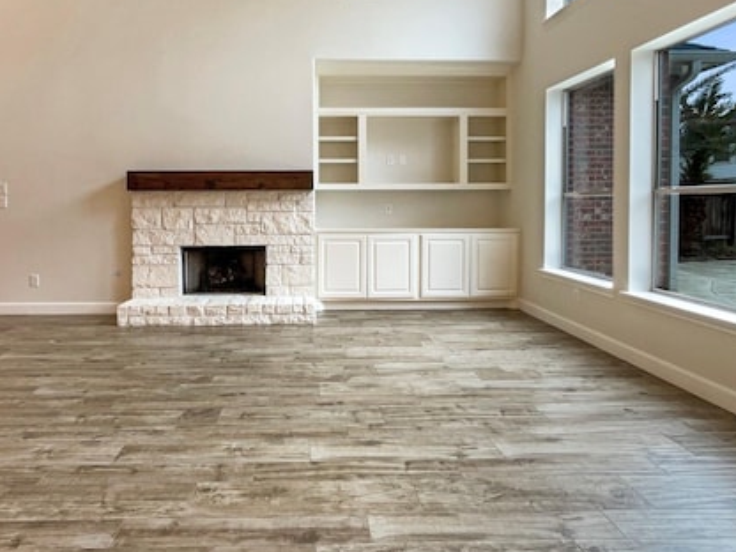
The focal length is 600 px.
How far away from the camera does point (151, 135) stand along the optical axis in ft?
20.4

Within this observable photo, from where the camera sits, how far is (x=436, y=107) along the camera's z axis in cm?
723

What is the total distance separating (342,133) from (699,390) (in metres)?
4.63

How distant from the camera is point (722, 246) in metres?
3.96

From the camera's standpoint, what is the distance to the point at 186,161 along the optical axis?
629cm

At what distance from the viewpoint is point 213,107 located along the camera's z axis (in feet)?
20.6

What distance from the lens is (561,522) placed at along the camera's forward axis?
2.20 meters

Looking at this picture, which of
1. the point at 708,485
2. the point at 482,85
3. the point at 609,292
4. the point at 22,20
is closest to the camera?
the point at 708,485

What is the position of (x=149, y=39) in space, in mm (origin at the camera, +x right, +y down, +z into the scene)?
(-2325, -2510, 6161)

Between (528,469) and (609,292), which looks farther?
(609,292)

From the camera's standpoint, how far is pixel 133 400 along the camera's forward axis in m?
3.43

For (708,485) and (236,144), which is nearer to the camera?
(708,485)

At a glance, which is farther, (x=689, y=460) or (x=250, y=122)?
(x=250, y=122)

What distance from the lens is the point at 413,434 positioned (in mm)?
3007

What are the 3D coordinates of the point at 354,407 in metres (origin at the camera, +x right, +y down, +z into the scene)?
(-0.08, 0.73, 3.38)

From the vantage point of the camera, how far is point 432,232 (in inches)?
266

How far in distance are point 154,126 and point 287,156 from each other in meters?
1.45

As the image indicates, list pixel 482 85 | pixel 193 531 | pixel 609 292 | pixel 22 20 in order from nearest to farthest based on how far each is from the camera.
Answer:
pixel 193 531, pixel 609 292, pixel 22 20, pixel 482 85

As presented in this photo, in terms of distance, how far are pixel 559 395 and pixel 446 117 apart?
172 inches

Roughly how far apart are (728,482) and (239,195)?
15.9ft

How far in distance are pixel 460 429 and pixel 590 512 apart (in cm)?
88

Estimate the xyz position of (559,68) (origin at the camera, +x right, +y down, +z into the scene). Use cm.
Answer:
(175, -192, 575)

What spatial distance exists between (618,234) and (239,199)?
357 centimetres
